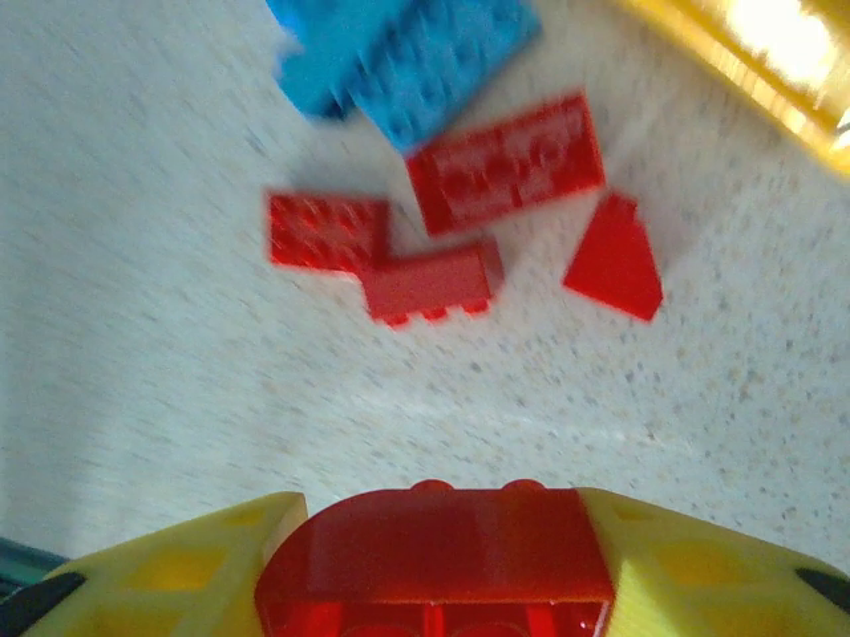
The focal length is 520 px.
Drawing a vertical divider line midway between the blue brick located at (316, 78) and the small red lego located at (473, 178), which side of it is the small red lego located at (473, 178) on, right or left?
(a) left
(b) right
b
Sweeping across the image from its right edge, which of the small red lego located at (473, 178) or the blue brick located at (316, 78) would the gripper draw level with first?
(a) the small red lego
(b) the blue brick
a
